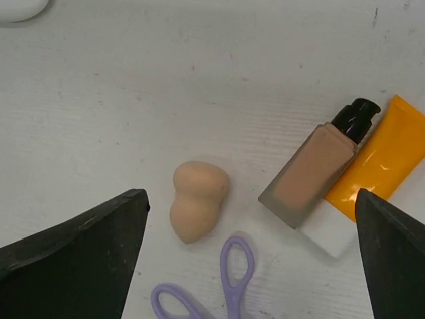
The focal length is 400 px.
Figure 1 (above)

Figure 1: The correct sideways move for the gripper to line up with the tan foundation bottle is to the right.
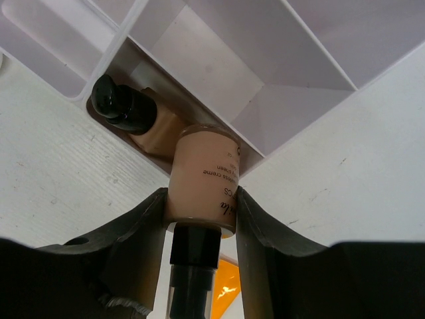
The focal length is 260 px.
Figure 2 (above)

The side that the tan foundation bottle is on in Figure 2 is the left.
